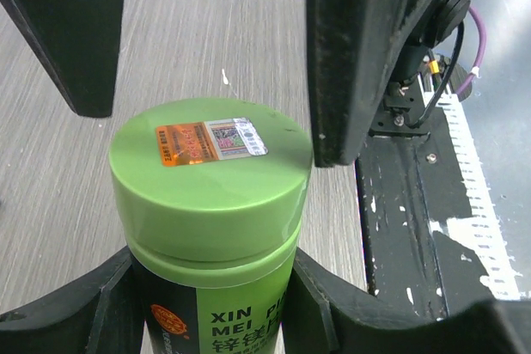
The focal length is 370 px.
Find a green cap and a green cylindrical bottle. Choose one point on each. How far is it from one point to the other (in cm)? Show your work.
Green cap: at (209, 211), depth ≈ 7.4 cm
Green cylindrical bottle: at (211, 154), depth ≈ 8.8 cm
Gap across the image ≈ 1.3 cm
Depth gap = 8.8 − 7.4 = 1.4 cm
Distance = √(gap across the image² + depth gap²) = √(1.3² + 1.4²) = 1.9 cm
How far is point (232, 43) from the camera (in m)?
0.50
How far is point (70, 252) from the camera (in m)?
0.36
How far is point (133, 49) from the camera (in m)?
0.50
